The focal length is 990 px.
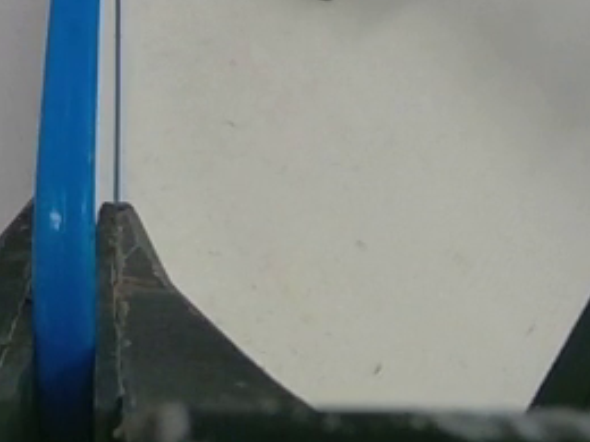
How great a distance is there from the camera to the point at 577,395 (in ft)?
1.52

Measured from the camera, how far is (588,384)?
0.47m

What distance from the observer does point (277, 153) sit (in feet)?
1.43

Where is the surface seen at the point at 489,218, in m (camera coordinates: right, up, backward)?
(0.090, 0.002, -0.495)

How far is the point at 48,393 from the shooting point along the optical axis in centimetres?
9.8

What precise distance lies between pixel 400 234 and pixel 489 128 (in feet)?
0.38

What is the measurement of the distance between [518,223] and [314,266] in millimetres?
139

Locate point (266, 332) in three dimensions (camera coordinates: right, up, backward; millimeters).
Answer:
(-12, -41, -377)

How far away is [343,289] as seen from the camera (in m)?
0.41

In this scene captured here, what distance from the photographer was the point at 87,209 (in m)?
0.10

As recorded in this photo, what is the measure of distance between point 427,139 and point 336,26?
74mm

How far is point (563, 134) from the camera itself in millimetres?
576

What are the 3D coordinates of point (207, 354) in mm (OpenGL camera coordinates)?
(-8, -12, -90)

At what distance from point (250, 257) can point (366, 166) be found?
0.312 feet

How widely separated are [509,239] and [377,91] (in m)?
0.09

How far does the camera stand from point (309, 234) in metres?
0.42

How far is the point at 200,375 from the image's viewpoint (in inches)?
3.31
